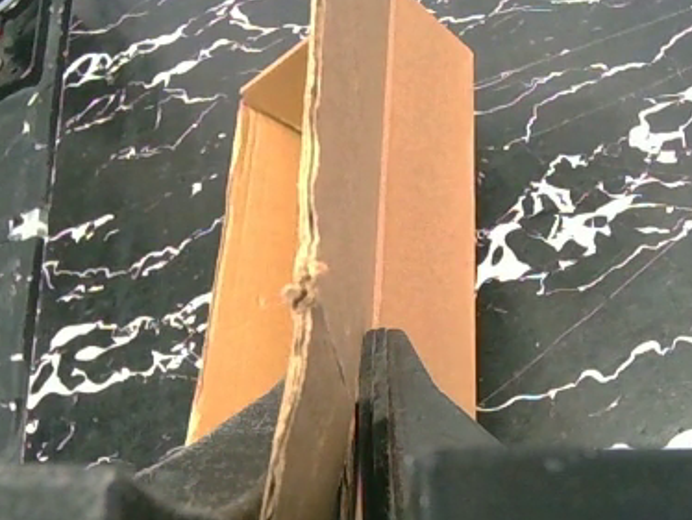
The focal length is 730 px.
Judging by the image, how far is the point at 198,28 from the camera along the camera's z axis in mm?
461

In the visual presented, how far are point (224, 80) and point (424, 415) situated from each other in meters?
0.363

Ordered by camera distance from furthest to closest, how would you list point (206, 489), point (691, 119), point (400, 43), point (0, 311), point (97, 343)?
1. point (0, 311)
2. point (97, 343)
3. point (691, 119)
4. point (400, 43)
5. point (206, 489)

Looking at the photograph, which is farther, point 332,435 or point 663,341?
point 663,341

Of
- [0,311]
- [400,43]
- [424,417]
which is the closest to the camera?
[424,417]

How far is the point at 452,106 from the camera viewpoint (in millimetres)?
268

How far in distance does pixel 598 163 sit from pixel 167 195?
22.4cm

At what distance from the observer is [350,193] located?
0.393ft

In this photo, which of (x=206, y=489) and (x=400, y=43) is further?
(x=400, y=43)

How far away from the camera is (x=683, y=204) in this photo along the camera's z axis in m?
0.283

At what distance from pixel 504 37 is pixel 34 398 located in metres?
0.293

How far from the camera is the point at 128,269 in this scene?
1.257 feet

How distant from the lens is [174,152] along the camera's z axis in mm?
413

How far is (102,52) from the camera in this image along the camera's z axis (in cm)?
48.8

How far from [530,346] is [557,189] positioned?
0.073 metres

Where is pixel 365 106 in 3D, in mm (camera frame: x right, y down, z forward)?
(4, -28, 133)

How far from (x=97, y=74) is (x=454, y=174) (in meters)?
0.307

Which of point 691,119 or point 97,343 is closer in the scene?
point 691,119

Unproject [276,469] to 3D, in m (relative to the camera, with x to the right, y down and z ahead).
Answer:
(-0.007, 0.022, 0.076)

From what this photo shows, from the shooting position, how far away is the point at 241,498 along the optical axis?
66 mm

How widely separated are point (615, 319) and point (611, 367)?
0.065ft

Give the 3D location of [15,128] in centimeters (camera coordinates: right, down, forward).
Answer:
(-21.5, -8.6, 48.8)

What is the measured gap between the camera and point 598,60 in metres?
0.333
